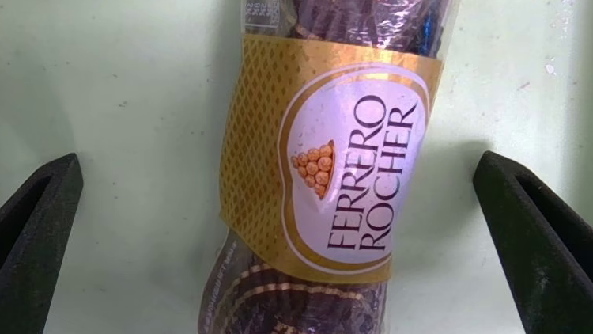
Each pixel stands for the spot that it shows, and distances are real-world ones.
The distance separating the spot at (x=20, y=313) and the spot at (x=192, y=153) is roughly 0.055m.
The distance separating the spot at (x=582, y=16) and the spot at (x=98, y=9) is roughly 0.107m.
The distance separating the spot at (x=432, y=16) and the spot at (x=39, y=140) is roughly 0.089m.
